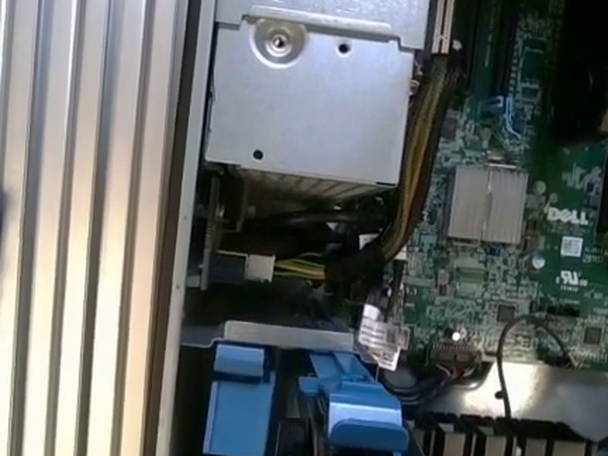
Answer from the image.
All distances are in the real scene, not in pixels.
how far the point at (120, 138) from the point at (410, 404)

237 millimetres

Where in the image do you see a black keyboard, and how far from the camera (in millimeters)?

not in frame

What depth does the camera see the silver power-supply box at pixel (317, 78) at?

178 millimetres

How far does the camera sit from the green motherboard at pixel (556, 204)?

339 millimetres

